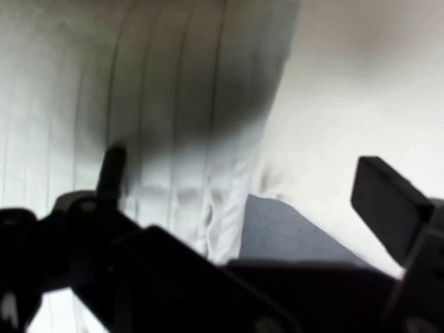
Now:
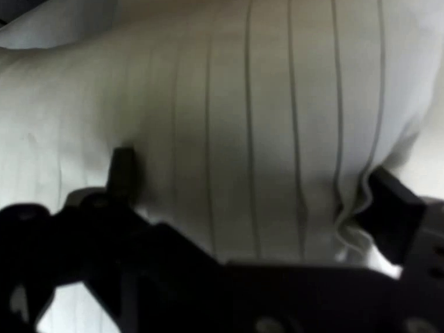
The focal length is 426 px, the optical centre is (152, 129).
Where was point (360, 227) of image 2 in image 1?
moved
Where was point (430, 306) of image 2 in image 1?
on the gripper
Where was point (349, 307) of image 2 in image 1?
on the gripper
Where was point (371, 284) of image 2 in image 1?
on the gripper
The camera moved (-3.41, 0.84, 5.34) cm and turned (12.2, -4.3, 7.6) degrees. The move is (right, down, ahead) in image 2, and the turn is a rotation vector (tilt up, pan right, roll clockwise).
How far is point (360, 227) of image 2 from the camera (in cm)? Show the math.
Match in image 1: it moved, so can't triangulate
Depth by eye ≈ 14.3 cm
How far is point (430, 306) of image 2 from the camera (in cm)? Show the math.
Match in image 1: it moves with the camera, so can't triangulate
Depth by eye ≈ 7.4 cm
